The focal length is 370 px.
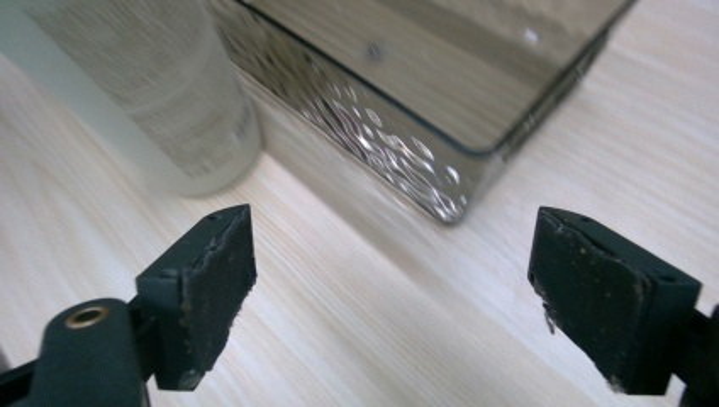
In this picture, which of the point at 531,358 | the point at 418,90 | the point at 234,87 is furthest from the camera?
the point at 418,90

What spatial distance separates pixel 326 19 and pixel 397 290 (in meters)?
0.22

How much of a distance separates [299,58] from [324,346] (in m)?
0.15

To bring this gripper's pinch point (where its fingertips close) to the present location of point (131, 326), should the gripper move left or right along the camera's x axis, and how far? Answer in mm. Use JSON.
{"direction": "left", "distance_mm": 45}

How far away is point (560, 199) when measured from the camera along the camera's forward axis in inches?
8.47

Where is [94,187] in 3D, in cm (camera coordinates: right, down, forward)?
(-17.5, -1.0, 24.2)

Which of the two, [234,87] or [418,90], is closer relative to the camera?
[234,87]

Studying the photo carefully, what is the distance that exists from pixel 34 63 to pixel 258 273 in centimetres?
13.3

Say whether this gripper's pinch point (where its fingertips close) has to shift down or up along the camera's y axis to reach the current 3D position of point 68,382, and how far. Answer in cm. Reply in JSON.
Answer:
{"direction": "down", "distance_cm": 1.7}

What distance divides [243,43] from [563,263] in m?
0.22

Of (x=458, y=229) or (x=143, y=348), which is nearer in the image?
(x=143, y=348)

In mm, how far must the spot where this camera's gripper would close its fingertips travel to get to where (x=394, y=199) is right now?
111

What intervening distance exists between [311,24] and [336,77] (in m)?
0.14

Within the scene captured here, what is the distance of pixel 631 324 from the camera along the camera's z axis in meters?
0.07

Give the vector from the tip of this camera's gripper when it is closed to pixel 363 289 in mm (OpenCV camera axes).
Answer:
(-6, 40, 87)

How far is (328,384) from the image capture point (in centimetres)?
18.0

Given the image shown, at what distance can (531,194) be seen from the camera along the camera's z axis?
0.714ft

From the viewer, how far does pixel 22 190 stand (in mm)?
244

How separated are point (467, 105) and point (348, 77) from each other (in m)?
0.11

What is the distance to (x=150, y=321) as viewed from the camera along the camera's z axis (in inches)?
2.52

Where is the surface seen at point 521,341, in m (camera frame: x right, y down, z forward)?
(0.081, 0.069, 0.183)

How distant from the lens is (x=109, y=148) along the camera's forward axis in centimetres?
25.5

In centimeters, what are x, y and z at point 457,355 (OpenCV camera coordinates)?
(4.9, 7.6, 18.2)

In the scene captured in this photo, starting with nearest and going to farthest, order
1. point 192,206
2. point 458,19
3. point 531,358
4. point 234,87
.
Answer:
point 531,358
point 234,87
point 192,206
point 458,19

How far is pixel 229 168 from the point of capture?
8.64 inches

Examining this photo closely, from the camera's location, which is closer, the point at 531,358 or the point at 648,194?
the point at 531,358

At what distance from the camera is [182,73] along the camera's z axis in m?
0.16
